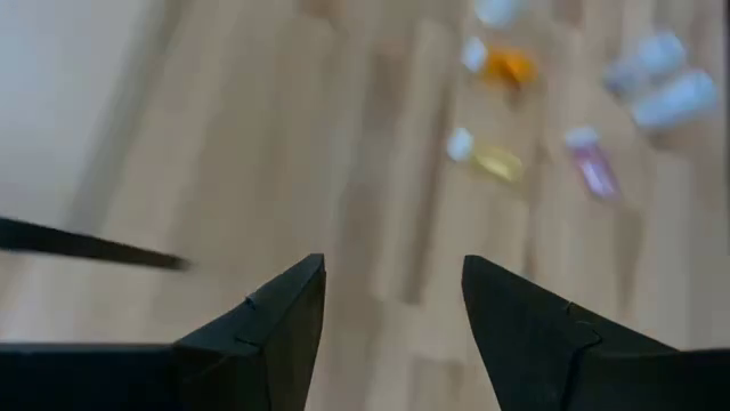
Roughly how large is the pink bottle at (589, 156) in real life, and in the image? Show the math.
Actual span ≈ 7.8 cm
Edge pixels: (578, 129), (608, 199)
Span in the image = √((608 - 578)² + (199 - 129)²) = 76 px
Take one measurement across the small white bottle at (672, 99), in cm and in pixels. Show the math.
Actual span ≈ 3.8 cm
Edge pixels: (666, 86), (683, 121)
Span in the image = √((683 - 666)² + (121 - 86)²) = 39 px
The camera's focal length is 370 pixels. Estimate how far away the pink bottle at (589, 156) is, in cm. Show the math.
Depth = focal length × actual span / span in the image = 370 × 7.8 / 76 = 38.0 cm
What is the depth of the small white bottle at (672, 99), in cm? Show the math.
Depth = focal length × actual span / span in the image = 370 × 3.8 / 39 = 36.1 cm
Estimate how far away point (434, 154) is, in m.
0.353
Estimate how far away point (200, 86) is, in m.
0.330
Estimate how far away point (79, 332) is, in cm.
28.2
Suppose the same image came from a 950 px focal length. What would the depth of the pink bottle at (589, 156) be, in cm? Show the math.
Depth = focal length × actual span / span in the image = 950 × 7.8 / 76 = 97.5 cm
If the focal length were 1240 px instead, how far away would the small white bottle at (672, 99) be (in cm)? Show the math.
Depth = focal length × actual span / span in the image = 1240 × 3.8 / 39 = 120.8 cm
